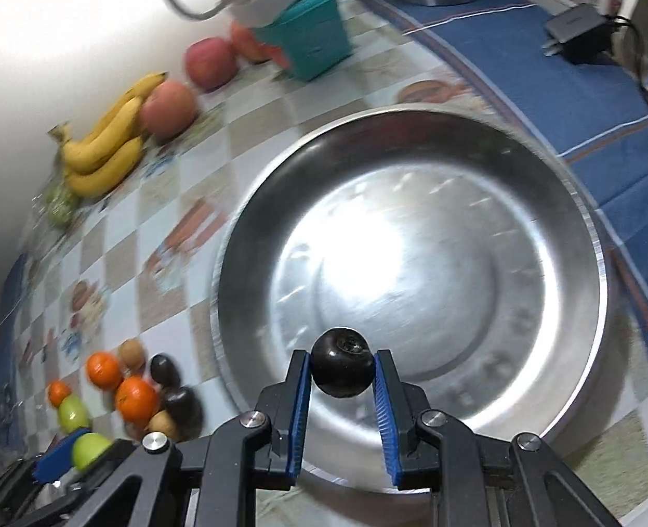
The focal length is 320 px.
From the viewpoint, the point at 122,99 is farther than the steel bowl at 594,253 by approximately 21.4 centimetres.
The distance between the lens and the dark plum at 343,370 is 10.7 centimetres.
Seen from the camera, the point at 157,331 lies at a depth of 24.4 centimetres.
